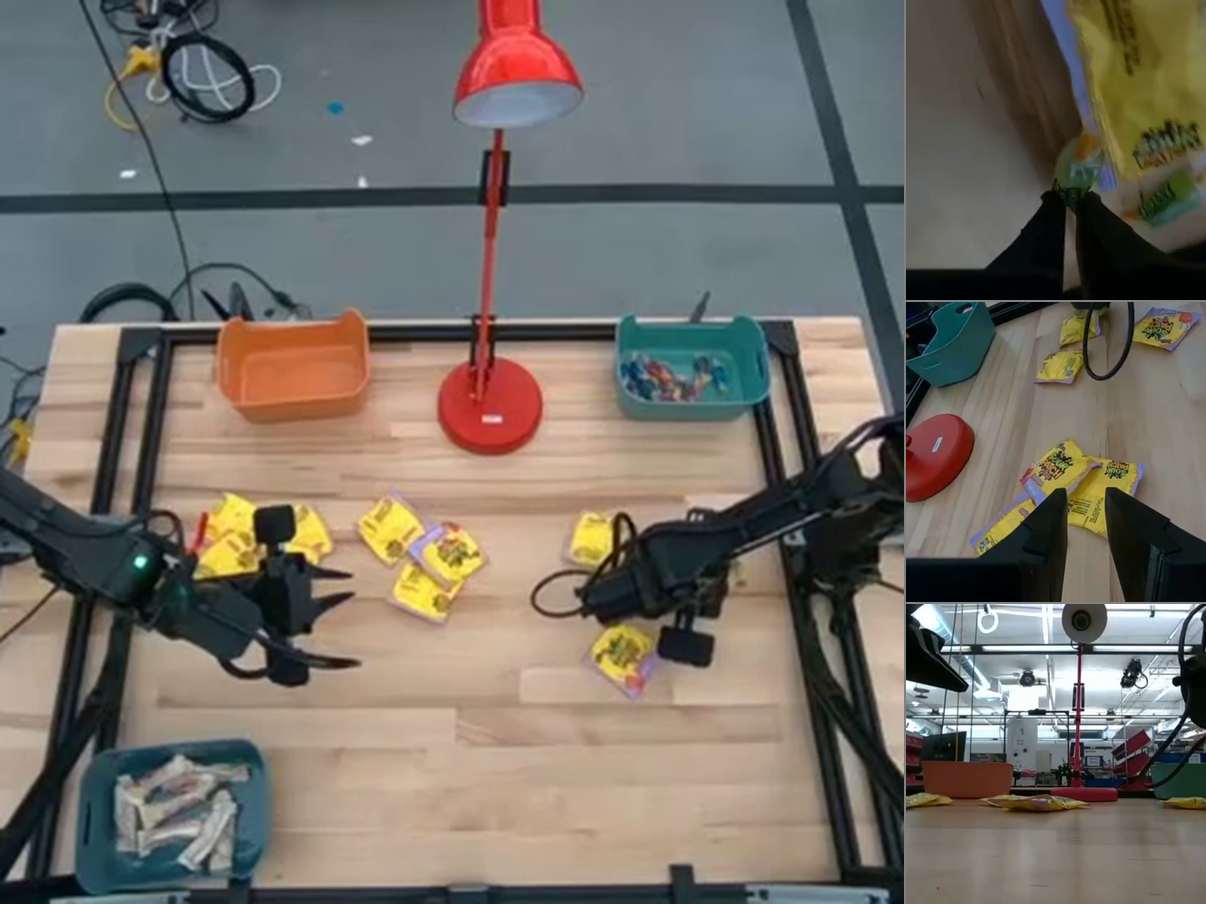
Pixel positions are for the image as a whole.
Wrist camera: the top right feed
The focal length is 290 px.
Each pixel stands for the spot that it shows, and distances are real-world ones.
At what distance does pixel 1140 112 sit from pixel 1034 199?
0.055 m

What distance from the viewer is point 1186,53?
8.5cm

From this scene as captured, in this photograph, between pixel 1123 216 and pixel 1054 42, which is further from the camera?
pixel 1123 216

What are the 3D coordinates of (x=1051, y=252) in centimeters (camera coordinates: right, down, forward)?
(-0.1, 2.2, 6.3)

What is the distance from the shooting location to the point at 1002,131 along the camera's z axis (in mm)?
95

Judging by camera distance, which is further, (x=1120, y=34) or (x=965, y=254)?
(x=965, y=254)

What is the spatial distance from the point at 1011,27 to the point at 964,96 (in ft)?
0.077

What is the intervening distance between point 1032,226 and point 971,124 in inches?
1.46

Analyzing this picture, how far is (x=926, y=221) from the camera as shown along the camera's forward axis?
0.113 metres

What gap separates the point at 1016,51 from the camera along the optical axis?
0.079 meters

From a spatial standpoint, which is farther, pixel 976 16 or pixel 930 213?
pixel 930 213

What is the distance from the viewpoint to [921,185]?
0.100 m

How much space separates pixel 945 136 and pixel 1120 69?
0.056m

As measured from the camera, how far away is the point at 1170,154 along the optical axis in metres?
0.113

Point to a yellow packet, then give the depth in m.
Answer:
(1177, 71), 0.088 m

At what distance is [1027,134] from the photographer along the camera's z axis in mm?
99

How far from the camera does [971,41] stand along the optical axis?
74mm

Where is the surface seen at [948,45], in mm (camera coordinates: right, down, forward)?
(-28, -26, 73)
